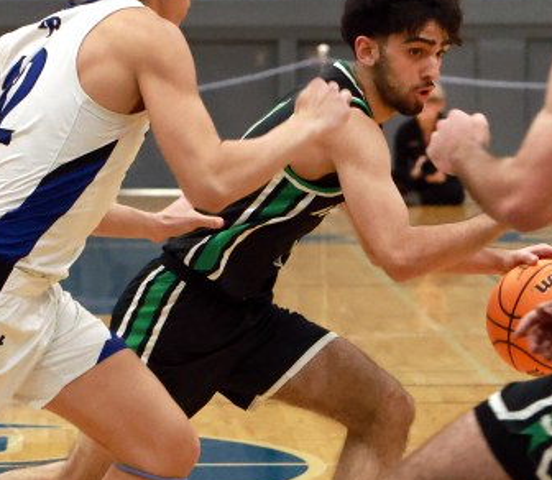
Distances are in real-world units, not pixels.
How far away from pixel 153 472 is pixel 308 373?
4.28ft

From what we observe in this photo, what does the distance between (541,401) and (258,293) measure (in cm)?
313

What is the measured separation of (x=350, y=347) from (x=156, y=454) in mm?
1564

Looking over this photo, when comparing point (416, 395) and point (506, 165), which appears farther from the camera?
point (416, 395)

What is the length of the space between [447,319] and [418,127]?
41.6 feet

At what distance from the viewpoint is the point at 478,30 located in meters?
39.6

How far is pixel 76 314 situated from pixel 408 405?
168 cm

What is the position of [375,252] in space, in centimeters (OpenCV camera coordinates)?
(23, 3, 897)

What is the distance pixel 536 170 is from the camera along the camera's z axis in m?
7.10

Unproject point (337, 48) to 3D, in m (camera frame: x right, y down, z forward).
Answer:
(0.63, -1.96, 39.59)

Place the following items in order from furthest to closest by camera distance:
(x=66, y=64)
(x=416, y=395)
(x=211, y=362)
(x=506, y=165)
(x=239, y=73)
(x=239, y=73) > (x=416, y=395) > (x=211, y=362) > (x=66, y=64) > (x=506, y=165)

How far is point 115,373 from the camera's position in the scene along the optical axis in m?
8.77

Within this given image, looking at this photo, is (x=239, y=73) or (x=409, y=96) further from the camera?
(x=239, y=73)

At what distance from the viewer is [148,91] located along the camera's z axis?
8.29m

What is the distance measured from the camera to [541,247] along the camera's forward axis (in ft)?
31.5

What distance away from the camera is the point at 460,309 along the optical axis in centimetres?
2342

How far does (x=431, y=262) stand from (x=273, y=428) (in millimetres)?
7600

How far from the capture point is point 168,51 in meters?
8.30

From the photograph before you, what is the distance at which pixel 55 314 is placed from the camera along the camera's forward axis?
8730 mm

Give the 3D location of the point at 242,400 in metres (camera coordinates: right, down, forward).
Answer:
(-0.09, 0.44, 10.55)

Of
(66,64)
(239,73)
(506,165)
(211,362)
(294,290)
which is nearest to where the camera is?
(506,165)

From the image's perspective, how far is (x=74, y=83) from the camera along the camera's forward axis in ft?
27.8

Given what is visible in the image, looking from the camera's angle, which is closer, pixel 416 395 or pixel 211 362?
pixel 211 362
